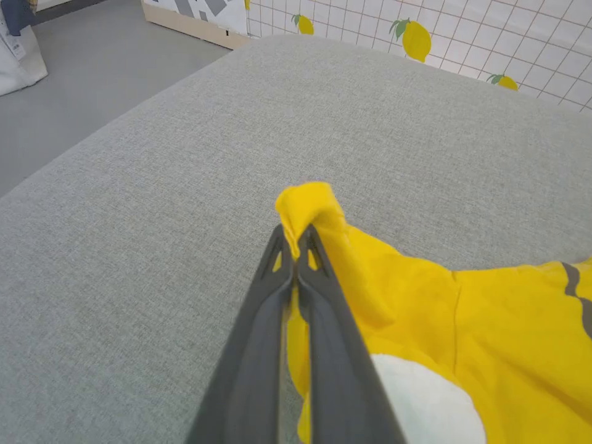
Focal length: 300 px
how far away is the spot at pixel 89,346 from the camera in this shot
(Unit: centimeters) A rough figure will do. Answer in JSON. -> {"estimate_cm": 16}
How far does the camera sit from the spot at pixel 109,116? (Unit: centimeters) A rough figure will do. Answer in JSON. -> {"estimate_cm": 85}
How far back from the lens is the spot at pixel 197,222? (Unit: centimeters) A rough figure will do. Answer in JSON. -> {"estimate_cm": 21}
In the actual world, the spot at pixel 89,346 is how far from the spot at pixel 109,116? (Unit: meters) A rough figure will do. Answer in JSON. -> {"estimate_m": 0.90}
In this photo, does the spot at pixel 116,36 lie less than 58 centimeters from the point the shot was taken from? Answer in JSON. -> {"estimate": false}
